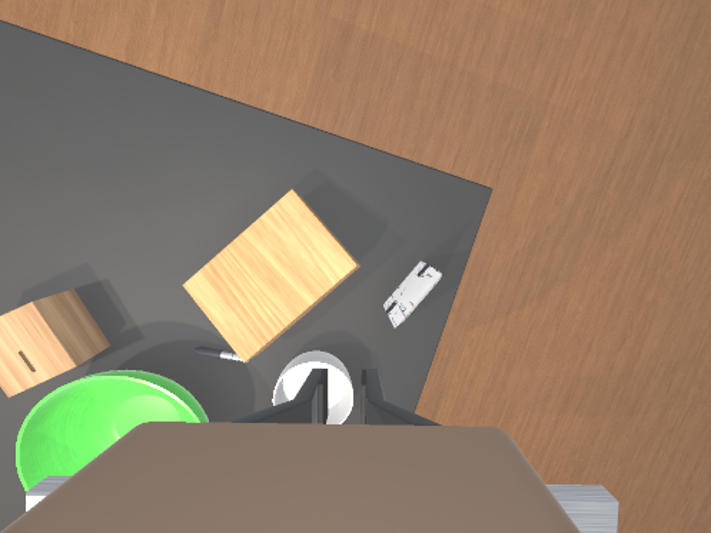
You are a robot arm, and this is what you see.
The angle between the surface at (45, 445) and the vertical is 24°.
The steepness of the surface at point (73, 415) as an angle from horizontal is 46°.
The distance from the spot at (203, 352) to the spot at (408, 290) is 22.1 centimeters.
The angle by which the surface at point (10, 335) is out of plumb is 90°.
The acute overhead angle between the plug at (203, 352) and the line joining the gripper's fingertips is 13°.
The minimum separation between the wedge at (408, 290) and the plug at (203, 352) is 15.4 centimeters.
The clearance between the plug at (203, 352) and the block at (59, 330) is 8.5 centimeters.
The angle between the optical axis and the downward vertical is 11°.
